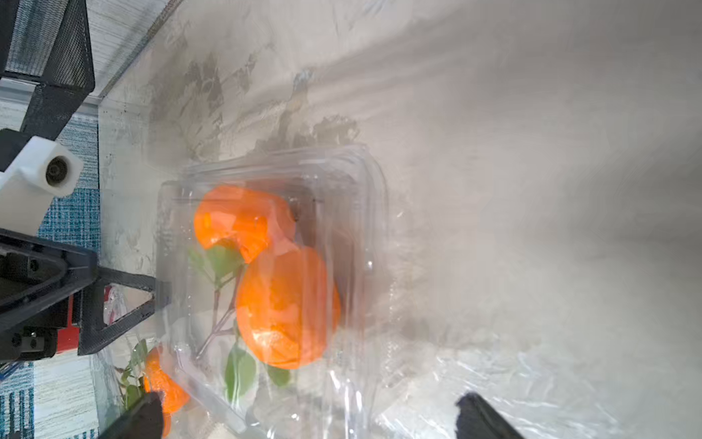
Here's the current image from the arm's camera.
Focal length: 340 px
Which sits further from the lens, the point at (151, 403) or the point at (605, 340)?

the point at (605, 340)

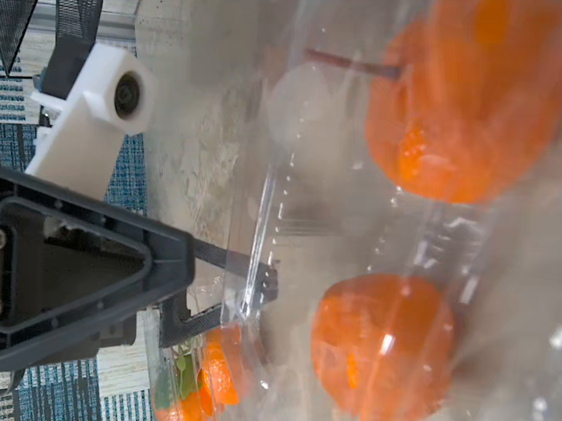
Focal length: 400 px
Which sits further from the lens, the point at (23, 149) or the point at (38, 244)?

the point at (23, 149)

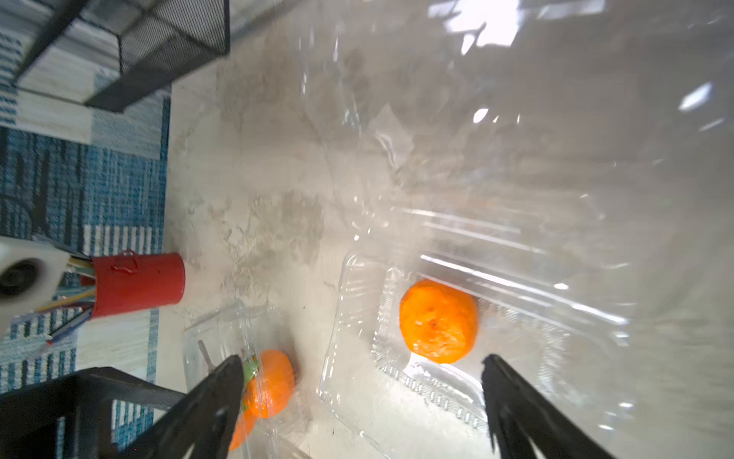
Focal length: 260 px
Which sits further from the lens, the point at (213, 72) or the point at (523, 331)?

the point at (213, 72)

